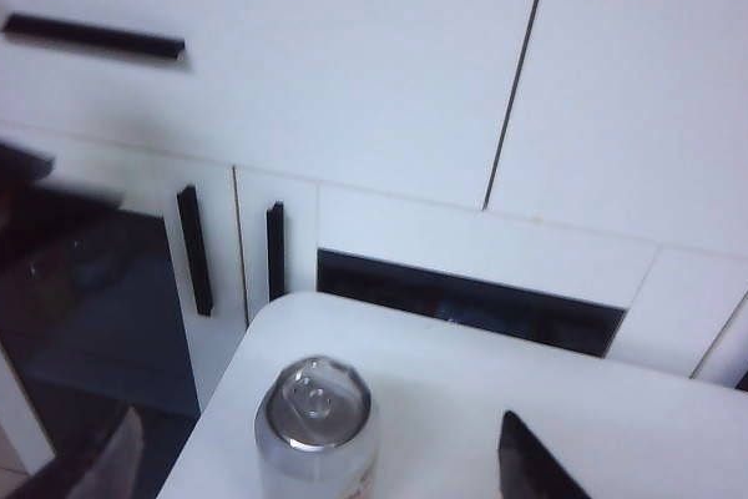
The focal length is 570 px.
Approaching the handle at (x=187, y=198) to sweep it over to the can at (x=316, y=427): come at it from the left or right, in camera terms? left
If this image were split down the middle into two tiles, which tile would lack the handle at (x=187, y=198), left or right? right
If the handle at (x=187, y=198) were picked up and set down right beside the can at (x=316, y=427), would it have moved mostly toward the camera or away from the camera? toward the camera
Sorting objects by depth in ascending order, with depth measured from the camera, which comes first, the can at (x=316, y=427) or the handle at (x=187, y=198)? the can
